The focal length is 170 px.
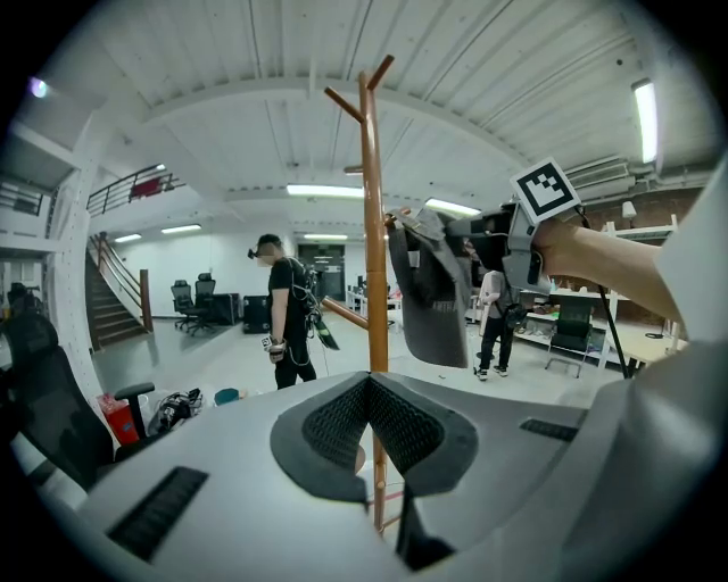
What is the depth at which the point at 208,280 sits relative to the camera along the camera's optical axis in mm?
2771

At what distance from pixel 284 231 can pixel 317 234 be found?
0.926 metres

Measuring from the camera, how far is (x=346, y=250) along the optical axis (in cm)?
501.4

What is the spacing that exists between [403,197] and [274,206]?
2618mm

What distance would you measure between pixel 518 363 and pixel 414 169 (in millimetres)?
3226

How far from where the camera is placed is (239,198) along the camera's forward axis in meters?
2.393

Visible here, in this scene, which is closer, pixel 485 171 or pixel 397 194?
pixel 485 171

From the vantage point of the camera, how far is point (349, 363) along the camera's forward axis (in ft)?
7.714

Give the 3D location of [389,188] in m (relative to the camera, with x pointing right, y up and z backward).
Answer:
(0.405, 1.816, -2.762)

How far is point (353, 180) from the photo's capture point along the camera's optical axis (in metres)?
2.491

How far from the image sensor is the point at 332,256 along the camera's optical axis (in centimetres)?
498.6

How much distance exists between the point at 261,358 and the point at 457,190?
4.450 meters

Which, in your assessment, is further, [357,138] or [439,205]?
[439,205]

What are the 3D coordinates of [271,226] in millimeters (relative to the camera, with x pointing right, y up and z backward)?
(-2216, 1484, -3559)

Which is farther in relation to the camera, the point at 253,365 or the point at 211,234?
the point at 211,234

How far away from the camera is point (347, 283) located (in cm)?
510.9

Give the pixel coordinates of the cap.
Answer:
[438, 294]

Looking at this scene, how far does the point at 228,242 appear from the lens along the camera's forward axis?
3.285 meters
